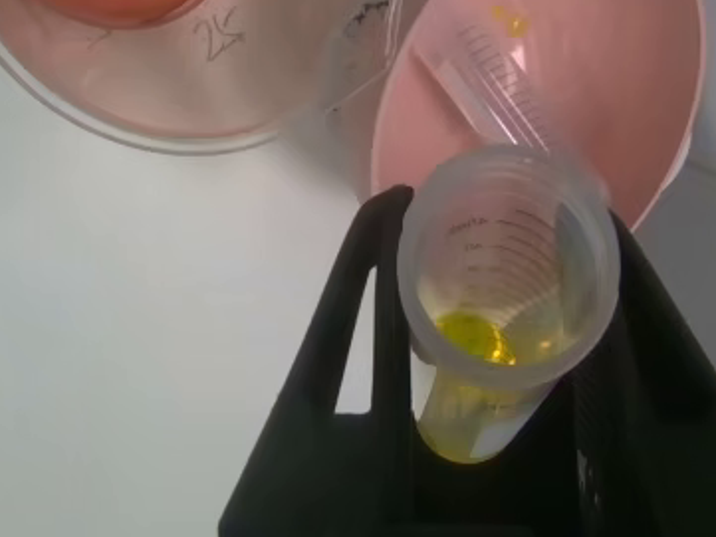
Depth reading at the surface at (125,109)?
Answer: 22.3 centimeters
I want to know how far the surface at (165,106) is from the camera.
Answer: 22.8 centimeters
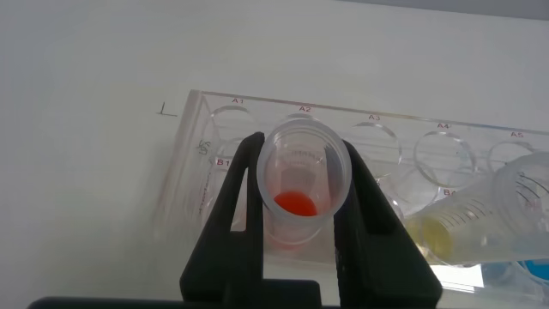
Depth reading at the surface at (376,227)?
Answer: 8.0 centimeters
I want to know how far the surface at (94,219) is from the camera.
Answer: 19.8 centimeters
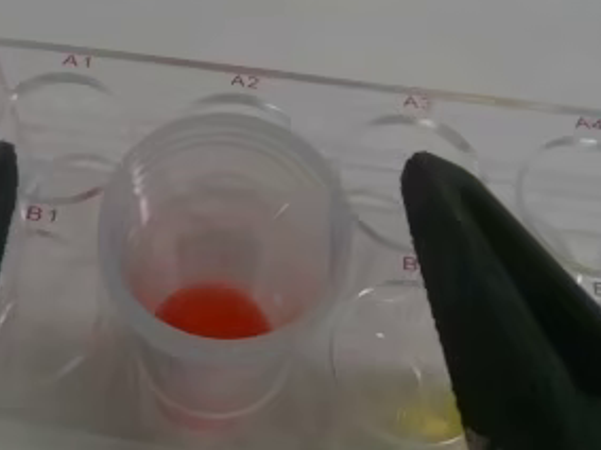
Depth reading at the surface at (117,366)?
Answer: 18.6 centimeters
I want to know how far the surface at (444,194) is from the camera.
Answer: 10.7 centimeters
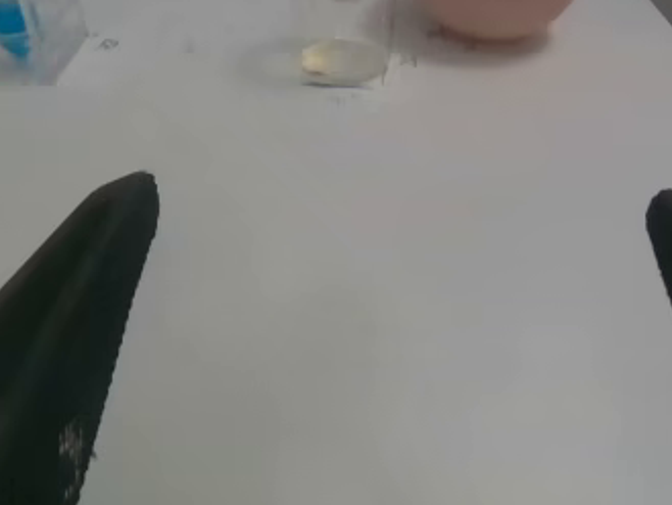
Depth reading at the surface at (70,381)?
Answer: 8.3 centimeters
I want to know how far the surface at (43,138) is from the camera.
Answer: 41.4 centimeters
